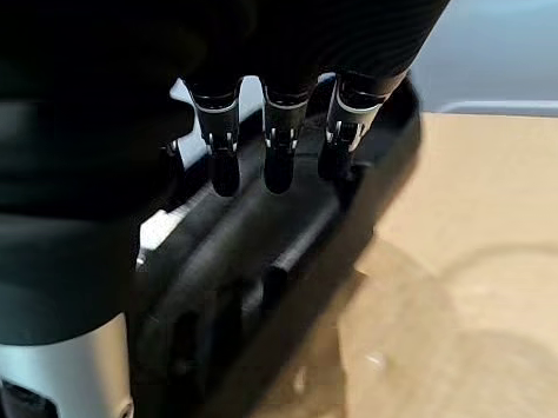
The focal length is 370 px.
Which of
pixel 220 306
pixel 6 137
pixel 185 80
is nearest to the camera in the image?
pixel 6 137

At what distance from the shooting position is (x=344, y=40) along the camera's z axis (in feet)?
0.289

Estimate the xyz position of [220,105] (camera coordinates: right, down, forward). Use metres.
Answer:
(-0.020, -0.036, 0.133)

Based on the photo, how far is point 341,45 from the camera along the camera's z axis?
0.090 metres

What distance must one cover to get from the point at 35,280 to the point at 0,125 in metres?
0.025

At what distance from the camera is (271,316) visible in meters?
0.153

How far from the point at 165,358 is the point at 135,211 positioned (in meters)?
0.123

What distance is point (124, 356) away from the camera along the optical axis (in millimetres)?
79

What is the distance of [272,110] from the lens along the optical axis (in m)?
0.139

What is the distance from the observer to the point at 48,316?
62 mm

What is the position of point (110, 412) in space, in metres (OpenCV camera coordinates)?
(-0.038, 0.046, 0.078)

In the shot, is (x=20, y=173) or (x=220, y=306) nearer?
(x=20, y=173)

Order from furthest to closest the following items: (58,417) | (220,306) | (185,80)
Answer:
(220,306) > (185,80) > (58,417)

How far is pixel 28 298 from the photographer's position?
0.059 m

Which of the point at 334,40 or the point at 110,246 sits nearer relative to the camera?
the point at 110,246

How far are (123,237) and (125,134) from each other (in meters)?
0.018

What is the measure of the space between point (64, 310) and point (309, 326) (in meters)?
0.122

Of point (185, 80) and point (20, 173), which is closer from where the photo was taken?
point (20, 173)

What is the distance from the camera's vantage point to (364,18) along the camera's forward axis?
8.2 centimetres

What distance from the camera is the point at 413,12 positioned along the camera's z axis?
0.081 m

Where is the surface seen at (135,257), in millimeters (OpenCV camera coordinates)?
(-28, 9, 70)

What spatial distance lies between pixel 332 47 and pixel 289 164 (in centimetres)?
8.0

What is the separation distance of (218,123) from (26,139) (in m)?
0.099
